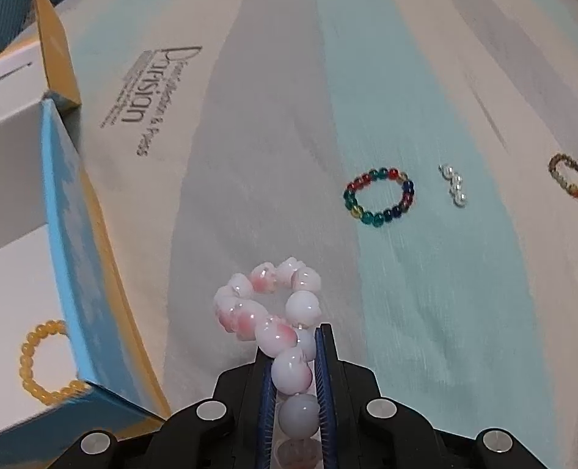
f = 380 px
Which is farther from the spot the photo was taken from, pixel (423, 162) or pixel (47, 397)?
Pixel (423, 162).

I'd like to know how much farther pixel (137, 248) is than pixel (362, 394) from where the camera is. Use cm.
20.7 cm.

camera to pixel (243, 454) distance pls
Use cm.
6.6 cm.

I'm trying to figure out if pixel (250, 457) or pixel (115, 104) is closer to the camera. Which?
Pixel (250, 457).

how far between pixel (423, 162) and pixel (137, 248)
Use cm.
27.2 cm.

